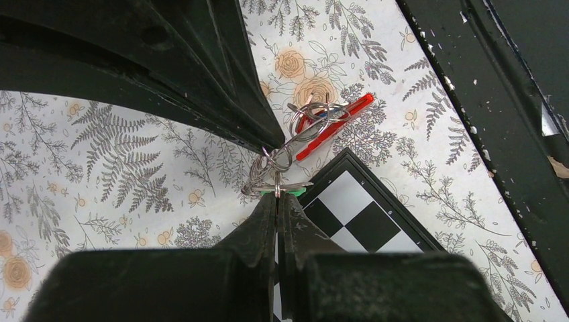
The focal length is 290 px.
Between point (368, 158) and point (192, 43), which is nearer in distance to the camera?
point (192, 43)

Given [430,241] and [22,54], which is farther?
[430,241]

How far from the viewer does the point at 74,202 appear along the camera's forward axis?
0.333 m

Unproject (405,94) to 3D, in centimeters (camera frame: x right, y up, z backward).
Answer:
(11.3, 6.5, -27.1)

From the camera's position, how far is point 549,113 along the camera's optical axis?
9.80 inches

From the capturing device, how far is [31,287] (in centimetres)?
34.5

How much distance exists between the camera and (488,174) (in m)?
0.260

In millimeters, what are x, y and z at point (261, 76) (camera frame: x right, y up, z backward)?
(-25, 89, -294)

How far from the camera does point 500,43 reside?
25.5 cm

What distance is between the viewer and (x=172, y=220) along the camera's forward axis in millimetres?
313

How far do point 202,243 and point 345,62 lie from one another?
0.237 metres

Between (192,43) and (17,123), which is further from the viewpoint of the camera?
(17,123)

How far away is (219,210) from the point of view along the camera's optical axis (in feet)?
0.997

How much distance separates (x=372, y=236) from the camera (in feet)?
0.847

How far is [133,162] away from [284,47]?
20.7 cm

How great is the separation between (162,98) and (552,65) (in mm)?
316

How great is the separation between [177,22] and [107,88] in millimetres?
35

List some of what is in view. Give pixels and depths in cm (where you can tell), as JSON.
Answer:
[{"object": "red keyring", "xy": [333, 128]}, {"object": "black-and-white chessboard", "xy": [366, 217], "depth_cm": 25.9}, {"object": "green-headed key", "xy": [294, 192]}, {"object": "black rail", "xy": [497, 114], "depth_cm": 25.8}]
